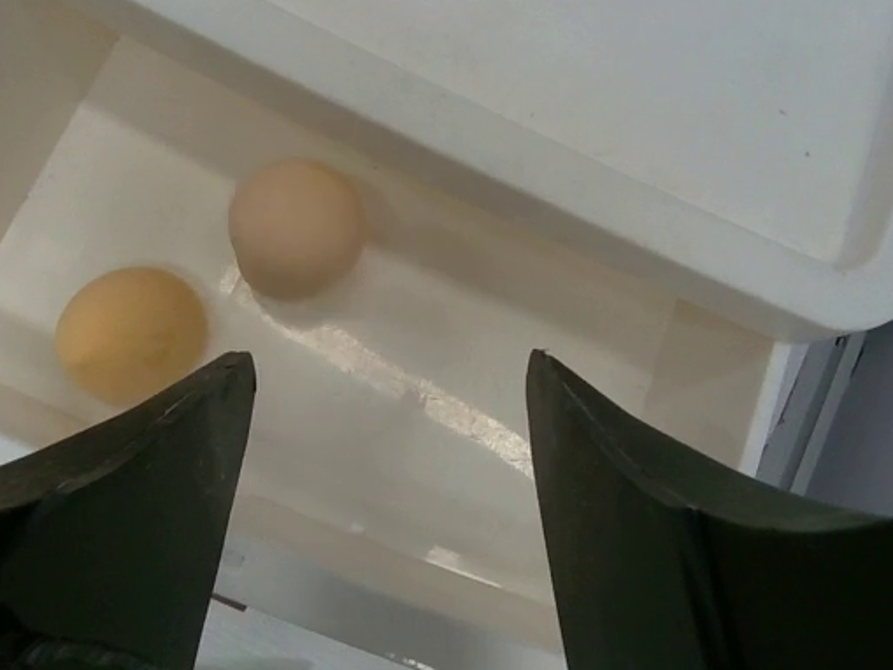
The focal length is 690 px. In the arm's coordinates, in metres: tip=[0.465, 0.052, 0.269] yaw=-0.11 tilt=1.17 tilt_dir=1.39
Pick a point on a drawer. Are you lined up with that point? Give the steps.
Drawer: at (435, 406)
Spot straight below the gripper: (355, 411)
Offset right in the picture ≈ 0.028 m
Offset up in the picture ≈ 0.002 m
Picture right, in the arm's axes = (cos(yaw), sin(yaw)) = (cos(-0.11), sin(-0.11)) = (0.994, -0.110)
Picture up, in the arm's axes = (-sin(yaw), cos(yaw)) = (0.110, 0.994)
Move = offset right × picture right + offset up × picture up = 0.028 × (0.994, -0.110) + 0.002 × (0.110, 0.994) = (0.028, -0.001) m
Target = tip + move = (0.465, 0.052) + (0.028, -0.001) = (0.493, 0.051) m
Distance to move = √(0.028² + (-0.001)²) = 0.028 m
Lined up (within 0.02 m)? 0.028 ≥ 0.02, so no
